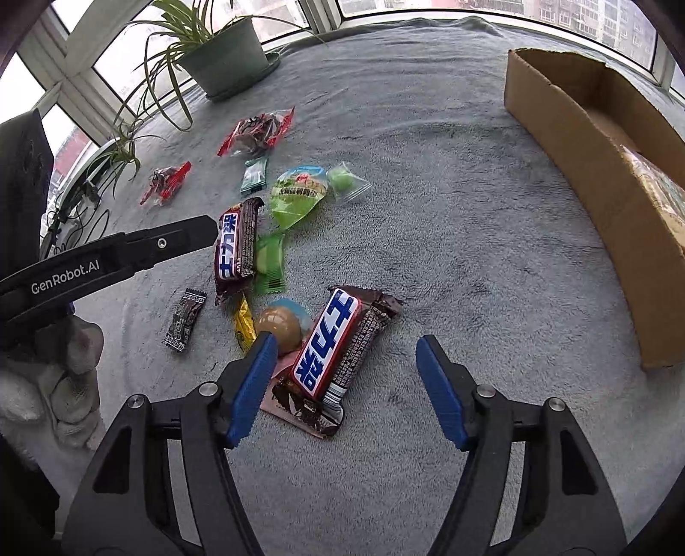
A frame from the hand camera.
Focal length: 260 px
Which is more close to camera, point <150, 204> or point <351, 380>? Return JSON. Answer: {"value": "point <351, 380>"}
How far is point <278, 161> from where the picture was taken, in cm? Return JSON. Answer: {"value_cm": 21.9}
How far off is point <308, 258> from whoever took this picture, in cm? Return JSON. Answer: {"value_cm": 16.9}
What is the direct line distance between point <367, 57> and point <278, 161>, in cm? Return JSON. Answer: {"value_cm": 22.3}
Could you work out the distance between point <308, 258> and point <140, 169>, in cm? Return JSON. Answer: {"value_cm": 43.9}
